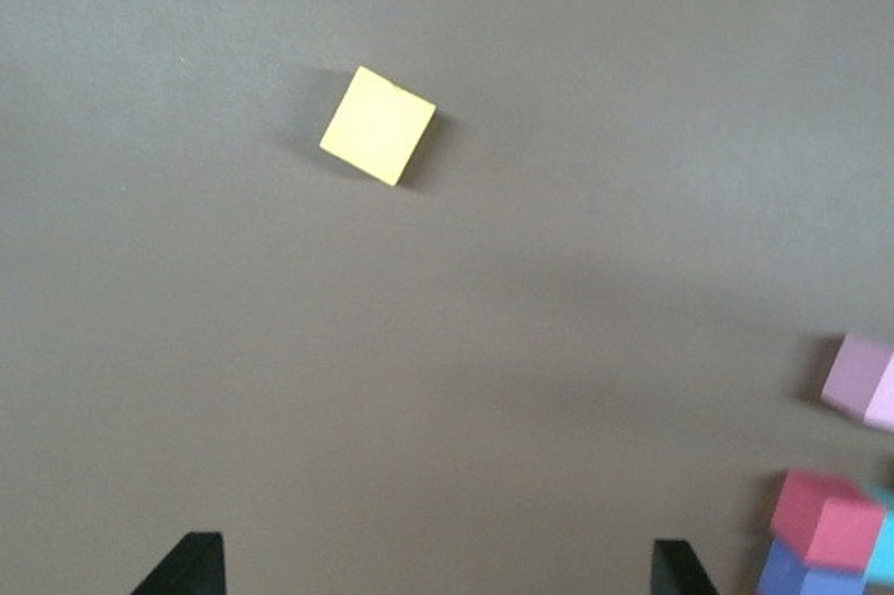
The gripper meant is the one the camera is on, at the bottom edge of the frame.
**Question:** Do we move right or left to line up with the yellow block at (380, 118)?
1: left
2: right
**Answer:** 1

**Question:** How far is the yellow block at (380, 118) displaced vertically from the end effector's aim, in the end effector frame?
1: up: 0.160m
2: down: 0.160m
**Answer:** 1

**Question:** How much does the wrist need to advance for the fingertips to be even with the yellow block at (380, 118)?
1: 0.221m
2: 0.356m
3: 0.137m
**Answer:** 2

